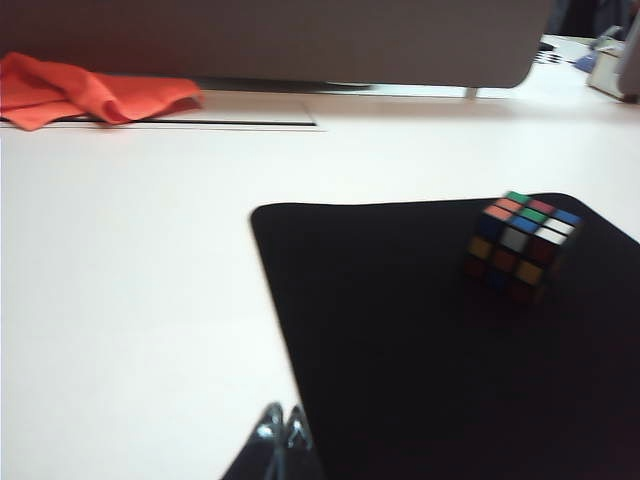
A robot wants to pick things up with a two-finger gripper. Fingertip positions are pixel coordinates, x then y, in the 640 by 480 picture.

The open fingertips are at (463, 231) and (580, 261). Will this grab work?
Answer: Yes

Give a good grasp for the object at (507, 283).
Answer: [[472, 227], [571, 273]]

